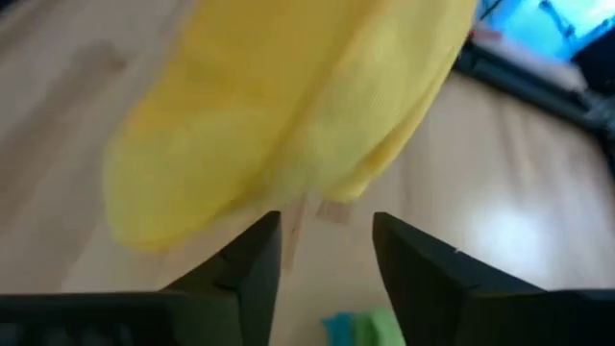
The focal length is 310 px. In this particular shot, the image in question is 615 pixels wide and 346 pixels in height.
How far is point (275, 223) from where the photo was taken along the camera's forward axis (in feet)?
0.314

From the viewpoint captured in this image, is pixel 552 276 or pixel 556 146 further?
pixel 556 146

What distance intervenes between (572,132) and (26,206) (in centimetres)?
65.7

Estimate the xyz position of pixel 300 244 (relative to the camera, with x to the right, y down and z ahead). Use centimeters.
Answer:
(-0.4, 5.5, 24.1)

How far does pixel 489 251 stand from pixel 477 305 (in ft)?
0.970

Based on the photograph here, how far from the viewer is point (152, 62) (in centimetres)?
27.5

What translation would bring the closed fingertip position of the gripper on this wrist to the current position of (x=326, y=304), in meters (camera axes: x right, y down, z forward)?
(0.004, 0.077, 0.118)

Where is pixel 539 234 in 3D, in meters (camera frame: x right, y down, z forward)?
(0.257, 0.069, 0.341)

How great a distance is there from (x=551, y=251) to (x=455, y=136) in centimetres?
15.9

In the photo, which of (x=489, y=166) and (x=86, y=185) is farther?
(x=489, y=166)

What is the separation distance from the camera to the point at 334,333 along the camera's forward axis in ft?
0.711

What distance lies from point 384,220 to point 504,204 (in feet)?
1.036

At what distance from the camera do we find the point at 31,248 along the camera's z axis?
0.182 m

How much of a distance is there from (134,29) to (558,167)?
532 millimetres

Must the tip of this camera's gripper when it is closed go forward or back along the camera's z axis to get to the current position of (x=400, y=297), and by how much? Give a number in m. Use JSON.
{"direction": "back", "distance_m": 0.023}

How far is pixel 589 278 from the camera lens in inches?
13.23

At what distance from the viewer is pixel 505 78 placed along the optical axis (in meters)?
0.454

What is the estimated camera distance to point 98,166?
8.54 inches

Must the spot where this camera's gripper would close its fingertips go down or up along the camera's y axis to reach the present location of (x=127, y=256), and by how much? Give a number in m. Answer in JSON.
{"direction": "down", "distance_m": 0.034}

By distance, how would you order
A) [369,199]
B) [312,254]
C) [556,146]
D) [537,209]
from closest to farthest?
[312,254] < [369,199] < [537,209] < [556,146]

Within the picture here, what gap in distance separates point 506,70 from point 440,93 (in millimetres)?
153

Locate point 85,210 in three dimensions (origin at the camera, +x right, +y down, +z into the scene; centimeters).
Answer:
(-14.3, 2.5, 20.1)

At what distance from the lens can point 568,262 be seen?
1.105 ft

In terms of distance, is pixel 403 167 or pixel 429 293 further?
pixel 403 167

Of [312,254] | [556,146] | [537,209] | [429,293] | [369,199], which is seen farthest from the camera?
[556,146]

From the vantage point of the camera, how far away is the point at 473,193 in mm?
336

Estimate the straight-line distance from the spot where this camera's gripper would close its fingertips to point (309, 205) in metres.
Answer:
0.152
